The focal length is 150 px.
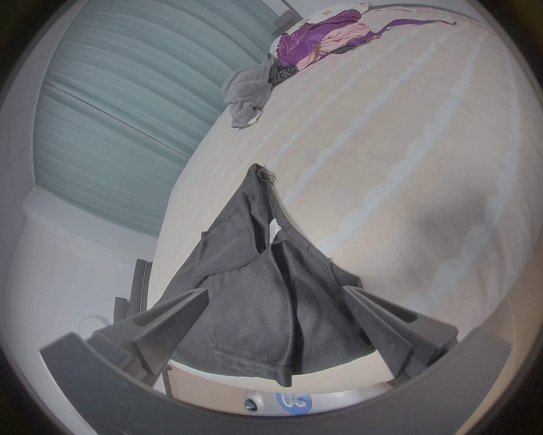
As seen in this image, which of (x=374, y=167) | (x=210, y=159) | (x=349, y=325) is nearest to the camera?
(x=349, y=325)

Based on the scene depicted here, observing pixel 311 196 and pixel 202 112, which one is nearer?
pixel 311 196

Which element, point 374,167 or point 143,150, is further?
point 143,150

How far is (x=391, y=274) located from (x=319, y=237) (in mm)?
65

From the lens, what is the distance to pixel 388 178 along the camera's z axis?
0.097 m

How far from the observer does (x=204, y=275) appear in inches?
8.46

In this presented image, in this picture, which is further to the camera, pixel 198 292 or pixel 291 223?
pixel 291 223

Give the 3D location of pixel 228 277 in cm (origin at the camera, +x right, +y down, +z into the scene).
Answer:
(-5.6, 7.8, 17.9)

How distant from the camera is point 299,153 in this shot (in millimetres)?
181

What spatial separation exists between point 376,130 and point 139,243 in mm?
2849

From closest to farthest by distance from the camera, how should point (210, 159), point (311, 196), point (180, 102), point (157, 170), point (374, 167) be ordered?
point (374, 167) → point (311, 196) → point (210, 159) → point (180, 102) → point (157, 170)

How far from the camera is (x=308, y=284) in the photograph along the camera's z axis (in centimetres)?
10.7

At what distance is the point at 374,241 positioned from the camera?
0.303 feet

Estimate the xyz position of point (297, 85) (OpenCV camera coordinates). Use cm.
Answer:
(6.1, -31.2, 27.0)

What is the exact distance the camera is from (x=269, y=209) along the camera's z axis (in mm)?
171

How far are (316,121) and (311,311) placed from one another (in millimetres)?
222

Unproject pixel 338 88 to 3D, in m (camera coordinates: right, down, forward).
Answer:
(0.105, -0.203, 0.170)

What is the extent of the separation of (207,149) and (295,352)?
80.8cm

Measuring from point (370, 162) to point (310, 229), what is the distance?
0.083 m

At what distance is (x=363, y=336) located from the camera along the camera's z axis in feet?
0.219

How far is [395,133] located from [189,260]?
1.218 ft

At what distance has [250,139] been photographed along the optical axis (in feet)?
1.013

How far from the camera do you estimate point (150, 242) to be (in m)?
2.003
